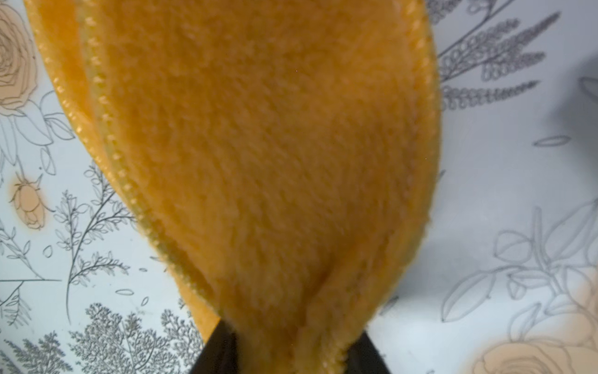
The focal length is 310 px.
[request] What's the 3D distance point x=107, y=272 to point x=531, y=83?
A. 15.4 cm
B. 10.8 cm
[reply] A
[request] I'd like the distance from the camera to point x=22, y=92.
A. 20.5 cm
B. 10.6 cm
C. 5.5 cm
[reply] B
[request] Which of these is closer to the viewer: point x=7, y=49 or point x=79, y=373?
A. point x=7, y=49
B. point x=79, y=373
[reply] A
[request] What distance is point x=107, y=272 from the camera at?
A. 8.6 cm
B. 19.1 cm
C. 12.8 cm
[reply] C
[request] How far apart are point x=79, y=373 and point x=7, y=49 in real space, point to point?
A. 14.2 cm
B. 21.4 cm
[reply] A
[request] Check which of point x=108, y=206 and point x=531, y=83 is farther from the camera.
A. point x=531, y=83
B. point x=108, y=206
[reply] B
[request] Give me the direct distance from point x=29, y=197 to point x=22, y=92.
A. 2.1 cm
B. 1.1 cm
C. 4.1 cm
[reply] C
